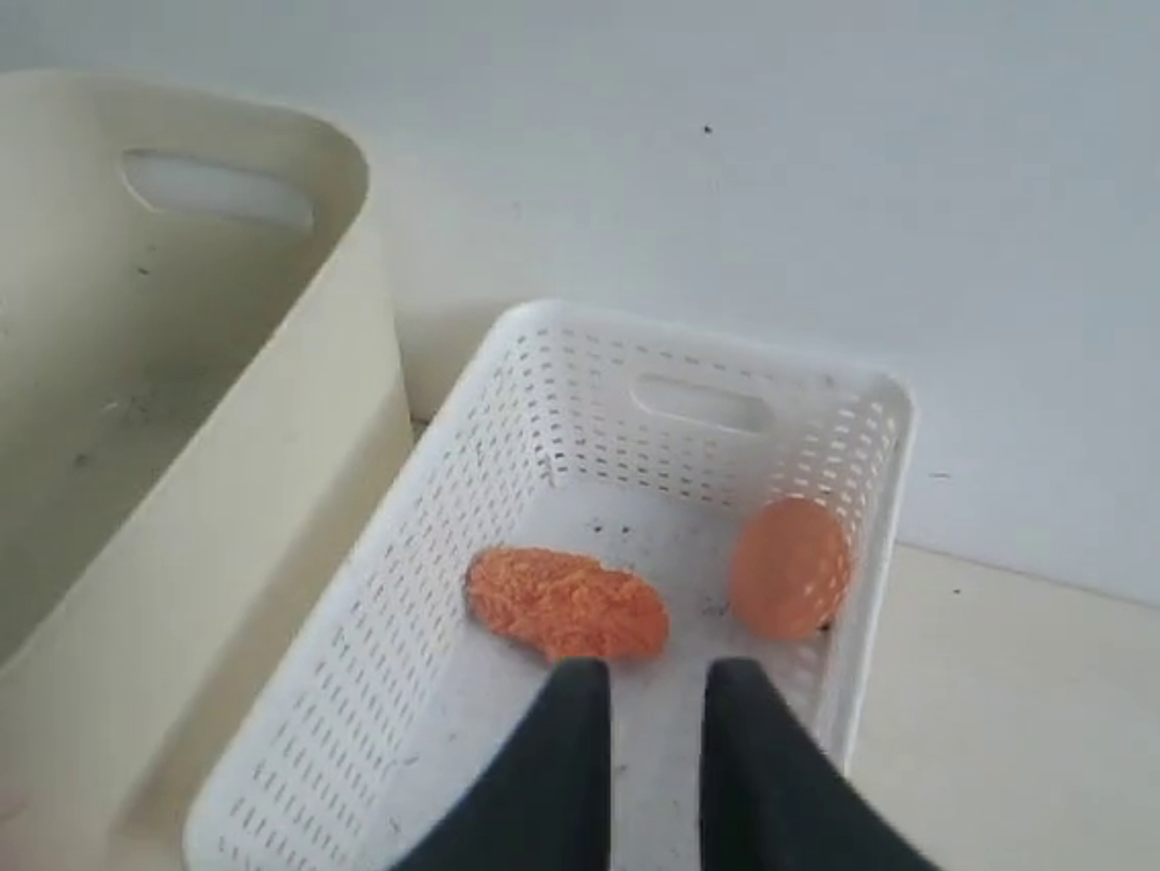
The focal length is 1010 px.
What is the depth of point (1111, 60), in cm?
24.5
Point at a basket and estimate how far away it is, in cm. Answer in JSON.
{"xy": [622, 439], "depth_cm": 38.9}
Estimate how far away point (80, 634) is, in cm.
22.1
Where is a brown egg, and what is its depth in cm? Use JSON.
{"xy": [790, 572], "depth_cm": 34.2}
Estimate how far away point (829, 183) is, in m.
0.294
